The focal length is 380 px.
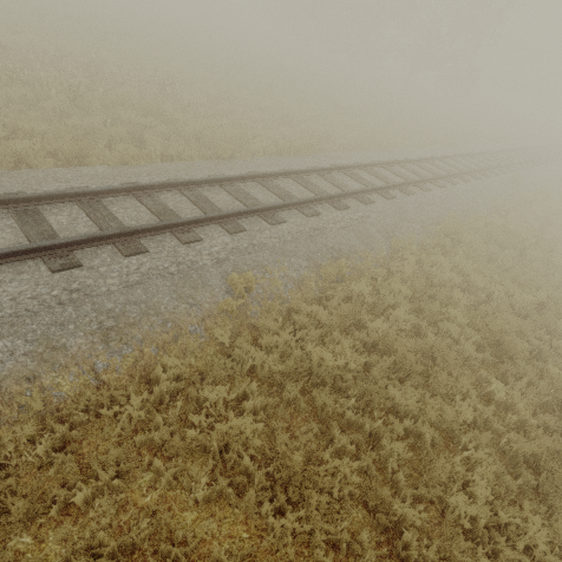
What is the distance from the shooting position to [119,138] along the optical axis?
1158cm

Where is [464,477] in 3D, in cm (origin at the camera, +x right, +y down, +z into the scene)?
(263, 281, 506)

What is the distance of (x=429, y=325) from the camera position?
322 inches

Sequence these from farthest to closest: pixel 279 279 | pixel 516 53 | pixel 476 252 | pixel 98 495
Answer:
1. pixel 516 53
2. pixel 476 252
3. pixel 279 279
4. pixel 98 495

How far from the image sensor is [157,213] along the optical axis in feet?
25.8

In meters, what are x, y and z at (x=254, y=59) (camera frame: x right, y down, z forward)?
(-1.73, -15.22, 27.38)

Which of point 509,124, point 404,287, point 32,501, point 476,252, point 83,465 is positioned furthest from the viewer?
point 509,124

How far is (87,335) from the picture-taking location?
532 centimetres

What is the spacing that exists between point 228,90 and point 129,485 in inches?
752

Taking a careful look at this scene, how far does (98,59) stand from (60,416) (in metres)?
18.6

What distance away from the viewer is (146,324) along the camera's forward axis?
5.77 metres

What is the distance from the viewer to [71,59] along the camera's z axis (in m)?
16.5

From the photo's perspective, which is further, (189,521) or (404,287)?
(404,287)

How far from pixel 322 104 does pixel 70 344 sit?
21.9 metres

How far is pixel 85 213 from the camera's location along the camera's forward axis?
7345mm

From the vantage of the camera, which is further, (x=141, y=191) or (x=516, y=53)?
(x=516, y=53)

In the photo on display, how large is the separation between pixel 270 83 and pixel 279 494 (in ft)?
73.1

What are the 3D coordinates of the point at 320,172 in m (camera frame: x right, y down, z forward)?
(1.28, -3.35, 12.02)

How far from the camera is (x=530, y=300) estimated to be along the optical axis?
9.06 metres

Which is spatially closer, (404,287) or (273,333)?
(273,333)

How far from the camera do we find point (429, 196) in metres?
13.1

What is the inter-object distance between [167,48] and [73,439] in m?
23.8
